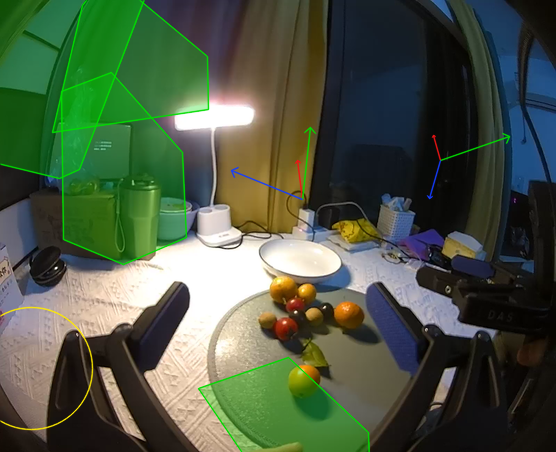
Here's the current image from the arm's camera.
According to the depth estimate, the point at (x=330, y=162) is 0.67 m from the camera.
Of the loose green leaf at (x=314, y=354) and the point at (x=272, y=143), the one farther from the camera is the point at (x=272, y=143).
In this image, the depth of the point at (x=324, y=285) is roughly 0.39 m.
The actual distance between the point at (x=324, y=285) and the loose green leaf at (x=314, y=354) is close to 0.17 m.
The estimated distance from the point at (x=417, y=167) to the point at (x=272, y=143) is 0.84 m.
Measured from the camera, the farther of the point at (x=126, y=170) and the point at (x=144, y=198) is the point at (x=126, y=170).
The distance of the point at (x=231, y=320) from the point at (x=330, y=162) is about 0.58 m.
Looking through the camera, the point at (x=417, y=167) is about 0.91 m away.
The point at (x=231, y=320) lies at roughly 0.27 m from the camera.
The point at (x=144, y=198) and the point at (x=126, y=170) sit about 0.19 m from each other.
